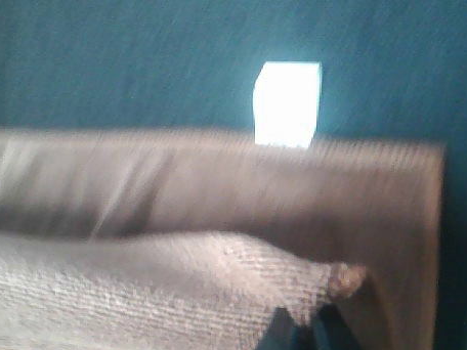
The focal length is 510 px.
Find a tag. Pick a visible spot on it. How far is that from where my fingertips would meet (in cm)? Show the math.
Where the fingertips would meet: pixel (301, 344), depth: about 12.0 cm
Tag: pixel (288, 104), depth: about 21.7 cm
Ahead = object depth - fingertip depth = 21.7 - 12.0 = 9.7 cm
Right of the fingertips: about -0.5 cm
Down from the fingertips: about -7.7 cm
Total distance = sqrt(ahead^2 + right^2 + down^2) = sqrt(9.7^2 + (-0.5)^2 + (-7.7)^2) = 12.4 cm
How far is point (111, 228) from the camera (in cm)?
25.8
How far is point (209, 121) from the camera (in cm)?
23.4
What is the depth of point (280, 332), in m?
0.101
